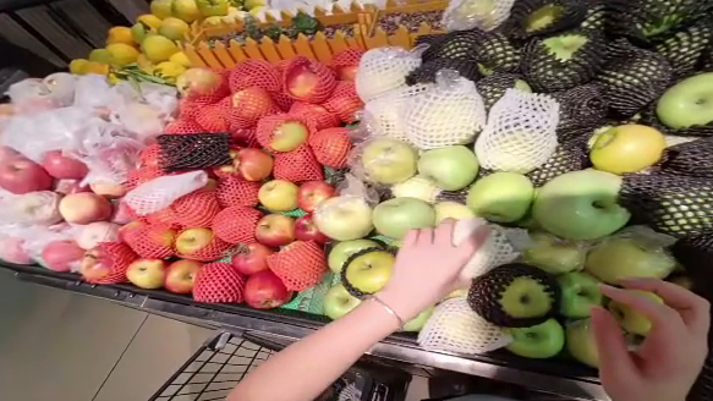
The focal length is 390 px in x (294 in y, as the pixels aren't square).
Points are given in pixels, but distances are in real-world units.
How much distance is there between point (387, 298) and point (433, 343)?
4.80 inches

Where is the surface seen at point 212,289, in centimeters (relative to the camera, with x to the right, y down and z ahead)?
(-21.9, 18.0, 56.3)

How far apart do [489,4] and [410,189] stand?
1.105 feet

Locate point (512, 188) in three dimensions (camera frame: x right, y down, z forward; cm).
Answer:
(18.3, -1.6, 46.5)

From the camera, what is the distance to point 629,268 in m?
0.405

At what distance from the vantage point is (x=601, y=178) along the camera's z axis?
1.404ft

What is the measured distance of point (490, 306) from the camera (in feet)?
1.304

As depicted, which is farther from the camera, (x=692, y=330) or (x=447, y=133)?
(x=447, y=133)

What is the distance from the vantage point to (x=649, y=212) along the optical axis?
0.407m

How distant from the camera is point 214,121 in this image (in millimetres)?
762

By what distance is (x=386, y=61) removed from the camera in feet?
1.951

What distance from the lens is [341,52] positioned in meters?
0.742

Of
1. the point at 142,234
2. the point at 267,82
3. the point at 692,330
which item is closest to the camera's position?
the point at 692,330

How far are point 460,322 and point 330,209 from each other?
24.5 centimetres

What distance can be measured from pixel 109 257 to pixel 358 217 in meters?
0.445

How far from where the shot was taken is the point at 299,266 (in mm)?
537

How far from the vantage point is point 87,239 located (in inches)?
28.45

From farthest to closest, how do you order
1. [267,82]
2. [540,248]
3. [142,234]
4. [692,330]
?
[267,82], [142,234], [540,248], [692,330]

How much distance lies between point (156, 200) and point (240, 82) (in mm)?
327

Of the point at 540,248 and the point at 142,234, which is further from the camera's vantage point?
the point at 142,234

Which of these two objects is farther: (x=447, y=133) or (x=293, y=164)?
(x=293, y=164)

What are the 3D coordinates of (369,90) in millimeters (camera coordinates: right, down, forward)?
(18, -215, 615)

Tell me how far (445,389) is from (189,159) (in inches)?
48.70
